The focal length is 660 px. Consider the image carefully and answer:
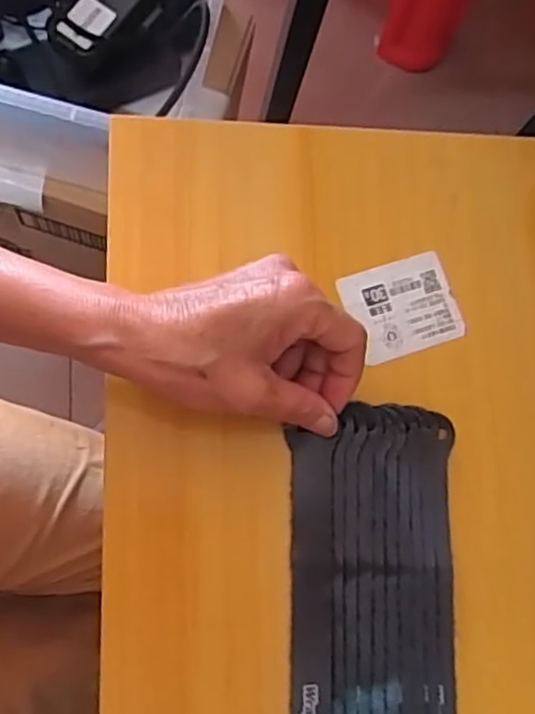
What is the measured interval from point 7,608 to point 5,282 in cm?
31.3

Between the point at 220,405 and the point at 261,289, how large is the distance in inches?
2.08

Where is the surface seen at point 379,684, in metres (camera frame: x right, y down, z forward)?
(0.053, 0.155, 0.304)

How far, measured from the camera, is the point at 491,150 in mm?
387

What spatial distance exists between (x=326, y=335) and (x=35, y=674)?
1.044 ft

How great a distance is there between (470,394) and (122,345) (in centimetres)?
18.5

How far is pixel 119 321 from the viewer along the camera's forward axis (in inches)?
10.77

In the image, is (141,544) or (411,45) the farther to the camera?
(411,45)

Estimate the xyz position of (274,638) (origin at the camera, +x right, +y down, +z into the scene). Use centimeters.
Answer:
(0.4, 13.4, 30.3)

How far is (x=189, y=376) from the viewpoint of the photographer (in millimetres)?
277

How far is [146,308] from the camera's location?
0.28 metres

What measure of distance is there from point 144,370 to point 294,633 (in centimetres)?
14.6

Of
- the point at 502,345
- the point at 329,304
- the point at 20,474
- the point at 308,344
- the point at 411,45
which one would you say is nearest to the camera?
the point at 329,304

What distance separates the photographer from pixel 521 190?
389mm

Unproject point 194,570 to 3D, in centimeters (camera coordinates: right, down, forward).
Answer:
(-3.4, 10.1, 30.4)

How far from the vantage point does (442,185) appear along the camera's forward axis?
1.243 ft

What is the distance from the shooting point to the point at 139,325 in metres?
0.28

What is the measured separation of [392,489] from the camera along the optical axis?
12.81 inches

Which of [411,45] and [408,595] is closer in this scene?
[408,595]

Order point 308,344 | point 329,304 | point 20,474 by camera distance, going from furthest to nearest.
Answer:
1. point 20,474
2. point 308,344
3. point 329,304

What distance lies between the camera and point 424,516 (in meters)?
0.33

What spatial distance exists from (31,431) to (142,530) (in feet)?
0.54

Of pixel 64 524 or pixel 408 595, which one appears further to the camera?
pixel 64 524
